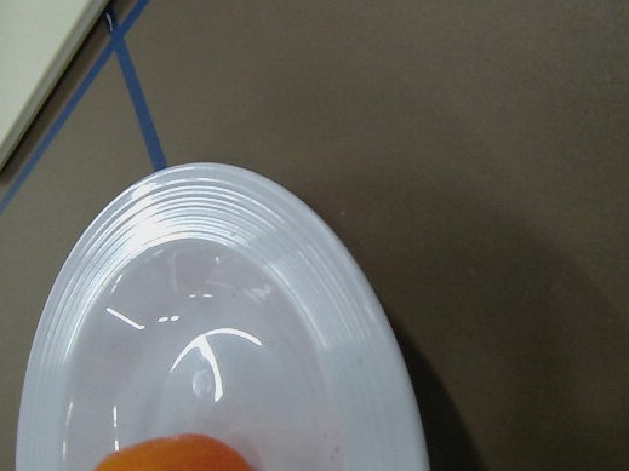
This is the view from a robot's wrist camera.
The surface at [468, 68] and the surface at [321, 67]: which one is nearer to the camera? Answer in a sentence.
It's the surface at [468, 68].
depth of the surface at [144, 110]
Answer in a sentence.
The depth is 30.6 centimetres.
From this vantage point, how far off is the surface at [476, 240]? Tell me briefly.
17.5 centimetres from the camera.
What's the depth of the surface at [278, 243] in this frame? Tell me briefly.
18.3 centimetres.
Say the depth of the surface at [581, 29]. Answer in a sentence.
Its depth is about 16.3 centimetres.
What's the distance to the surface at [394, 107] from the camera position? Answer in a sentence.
Its depth is about 20.1 centimetres.
